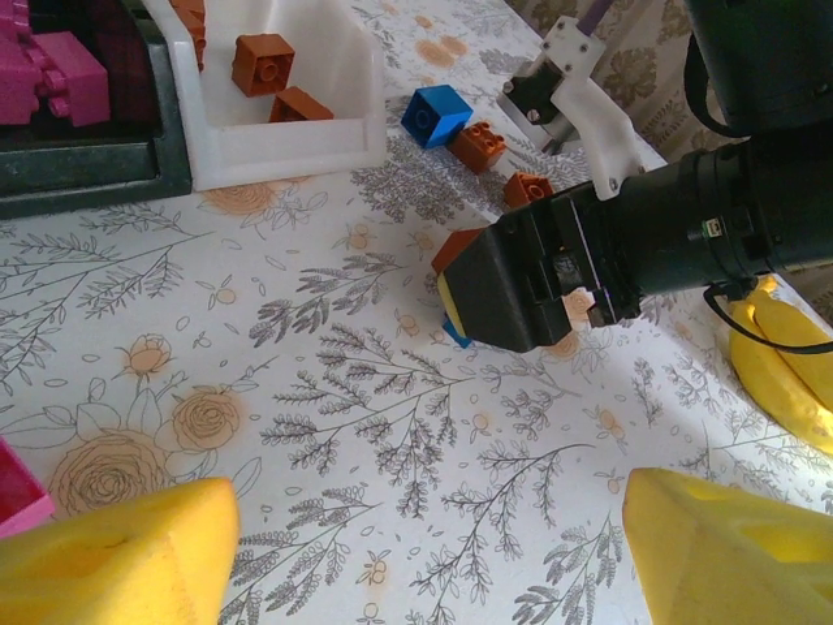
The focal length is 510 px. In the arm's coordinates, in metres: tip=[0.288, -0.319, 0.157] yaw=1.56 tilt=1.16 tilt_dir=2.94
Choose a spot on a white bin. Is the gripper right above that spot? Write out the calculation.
White bin: at (286, 143)
Going straight down, the gripper lands at: (283, 608)
Error right in the image ≈ -0.043 m
Error up in the image ≈ 0.211 m
Image right, in the arm's axes = (cos(yaw), sin(yaw)) = (cos(1.56), sin(1.56)) = (0.011, 1.000)
Image up, in the arm's axes = (-sin(yaw), cos(yaw)) = (-1.000, 0.011)
Move = error right × image right + error up × image up = -0.043 × (0.011, 1.000) + 0.211 × (-1.000, 0.011) = (-0.211, -0.041) m
Target = tip + move = (0.288, -0.319) + (-0.211, -0.041) = (0.077, -0.360) m
Distance to move = √((-0.211)² + (-0.041)²) = 0.215 m
Lined up (within 0.02 m)? 0.215 ≥ 0.02, so no
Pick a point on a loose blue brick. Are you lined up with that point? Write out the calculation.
Loose blue brick: at (436, 115)
Going straight down, the gripper lands at: (283, 608)
Error right in the image ≈ 0.052 m
Error up in the image ≈ 0.315 m
Image right, in the arm's axes = (cos(yaw), sin(yaw)) = (cos(1.56), sin(1.56)) = (0.011, 1.000)
Image up, in the arm's axes = (-sin(yaw), cos(yaw)) = (-1.000, 0.011)
Move = error right × image right + error up × image up = 0.052 × (0.011, 1.000) + 0.315 × (-1.000, 0.011) = (-0.314, 0.055) m
Target = tip + move = (0.288, -0.319) + (-0.314, 0.055) = (-0.026, -0.264) m
Distance to move = √((-0.314)² + 0.055²) = 0.319 m
Lined up (within 0.02 m)? 0.319 ≥ 0.02, so no
